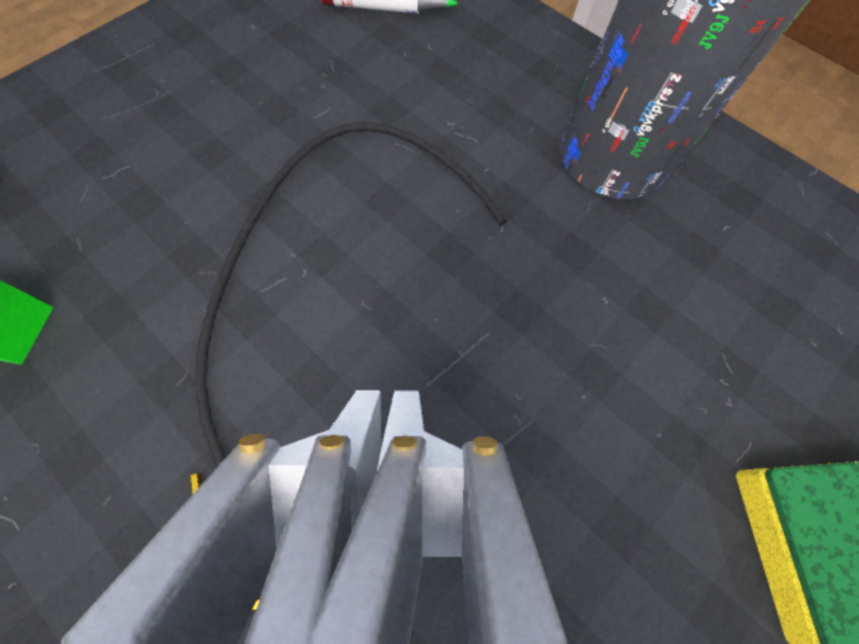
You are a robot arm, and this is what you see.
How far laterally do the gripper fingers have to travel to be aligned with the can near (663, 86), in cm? From here, 10.9 cm right.
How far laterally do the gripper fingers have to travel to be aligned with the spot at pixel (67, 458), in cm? From here, 15.2 cm left.
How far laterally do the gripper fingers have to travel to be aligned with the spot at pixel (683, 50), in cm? From here, 10.9 cm right.
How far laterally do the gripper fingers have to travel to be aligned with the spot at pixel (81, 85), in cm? From here, 21.4 cm left.
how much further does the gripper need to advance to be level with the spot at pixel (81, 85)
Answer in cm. Roughly 19.5 cm ahead of the tips.
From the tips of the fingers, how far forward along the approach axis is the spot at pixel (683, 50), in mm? Approx. 85 mm.
